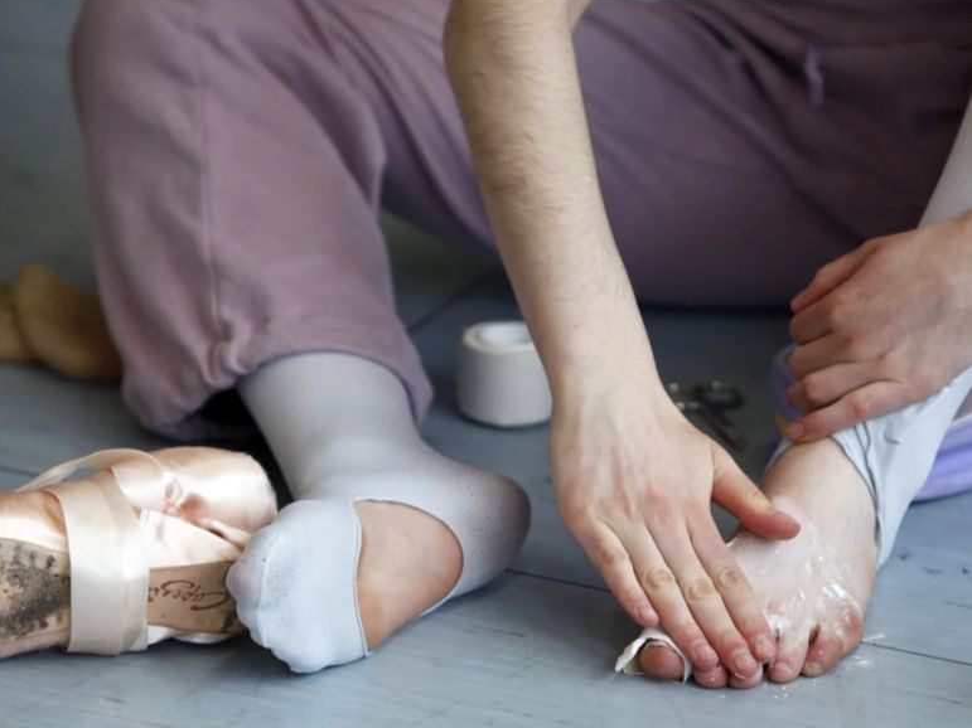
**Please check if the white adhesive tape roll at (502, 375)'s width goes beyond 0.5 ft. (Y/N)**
N

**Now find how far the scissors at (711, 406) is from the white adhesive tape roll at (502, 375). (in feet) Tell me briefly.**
My estimate is 0.5 ft.

